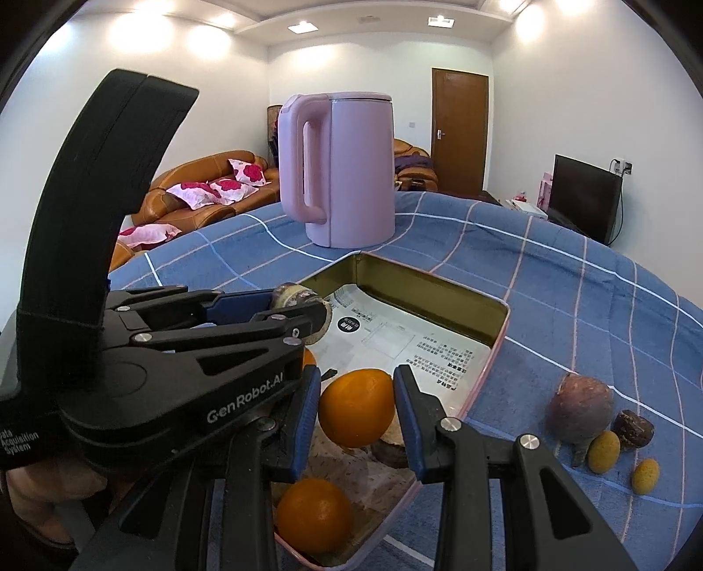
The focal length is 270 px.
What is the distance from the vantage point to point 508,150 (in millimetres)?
2594

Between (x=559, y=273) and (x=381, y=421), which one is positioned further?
(x=559, y=273)

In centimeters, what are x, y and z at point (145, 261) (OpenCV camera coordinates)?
(-29.6, -5.8, 29.4)

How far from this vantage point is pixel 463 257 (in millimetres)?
326

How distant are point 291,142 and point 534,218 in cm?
33.1

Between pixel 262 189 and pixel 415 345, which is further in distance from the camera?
pixel 262 189

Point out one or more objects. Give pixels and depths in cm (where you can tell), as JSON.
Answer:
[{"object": "purple fruit", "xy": [579, 408]}, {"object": "orange", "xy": [357, 413], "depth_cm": 10.3}]

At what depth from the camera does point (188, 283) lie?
0.932 feet

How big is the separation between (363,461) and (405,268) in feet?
0.505

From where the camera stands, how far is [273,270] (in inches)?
12.43

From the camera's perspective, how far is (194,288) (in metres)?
0.280

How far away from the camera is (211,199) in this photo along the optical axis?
188.5 centimetres

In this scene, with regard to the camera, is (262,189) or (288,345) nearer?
(288,345)

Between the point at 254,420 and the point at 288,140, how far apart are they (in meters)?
0.276

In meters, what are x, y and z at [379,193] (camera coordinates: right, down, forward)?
(0.033, -0.144, 0.338)

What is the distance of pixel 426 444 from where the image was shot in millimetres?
68

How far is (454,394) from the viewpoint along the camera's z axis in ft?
0.554

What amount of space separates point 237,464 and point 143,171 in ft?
0.238
